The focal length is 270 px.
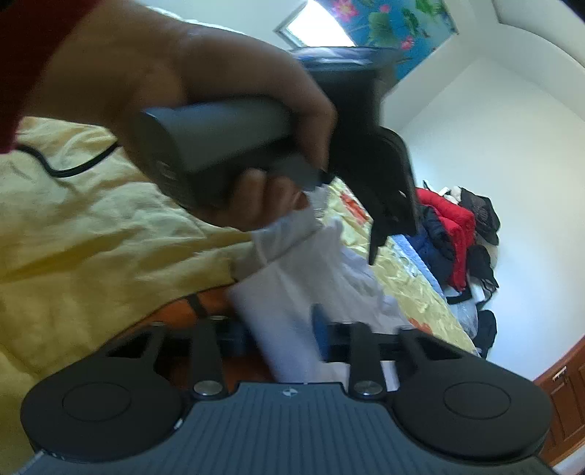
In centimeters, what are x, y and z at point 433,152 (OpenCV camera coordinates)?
(139.8, -88.7, 224.3)

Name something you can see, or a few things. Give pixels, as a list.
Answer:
- garment [293, 292]
- black cable [65, 173]

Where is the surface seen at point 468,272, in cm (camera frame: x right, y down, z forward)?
(112.4, 17.2, 142.9)

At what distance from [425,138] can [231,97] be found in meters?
2.832

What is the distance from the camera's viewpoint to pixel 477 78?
198.4 centimetres

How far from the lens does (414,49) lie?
6.077ft

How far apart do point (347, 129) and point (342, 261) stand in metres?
0.168

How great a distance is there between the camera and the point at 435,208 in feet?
4.918

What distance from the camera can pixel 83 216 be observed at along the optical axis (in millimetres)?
112

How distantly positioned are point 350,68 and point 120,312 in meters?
0.164

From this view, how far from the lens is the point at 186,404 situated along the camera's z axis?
2.02 inches

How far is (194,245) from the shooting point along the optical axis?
161 mm

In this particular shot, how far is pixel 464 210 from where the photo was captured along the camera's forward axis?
133.4 centimetres

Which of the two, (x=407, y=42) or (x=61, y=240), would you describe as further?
(x=407, y=42)

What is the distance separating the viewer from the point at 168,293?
0.408 feet

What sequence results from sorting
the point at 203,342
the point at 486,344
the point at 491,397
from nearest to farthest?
the point at 491,397, the point at 203,342, the point at 486,344

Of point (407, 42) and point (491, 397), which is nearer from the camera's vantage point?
point (491, 397)
